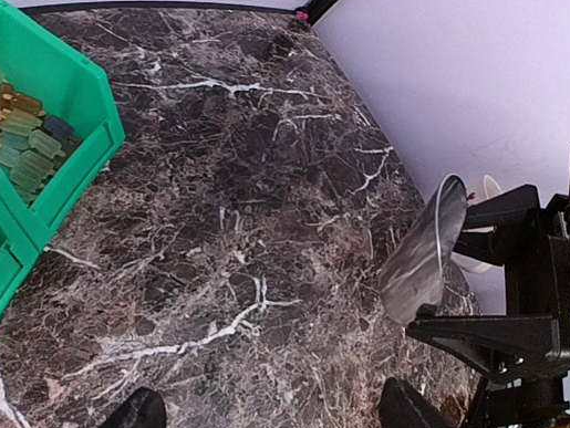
Which is closer: the point at (267,371), the point at (348,295)?
Answer:
the point at (267,371)
Need the closer of the point at (24,90) and the point at (437,139) to the camera.
Answer:
the point at (24,90)
how far is it the point at (348,295) to the point at (81,141)
Answer:
about 31.6 centimeters
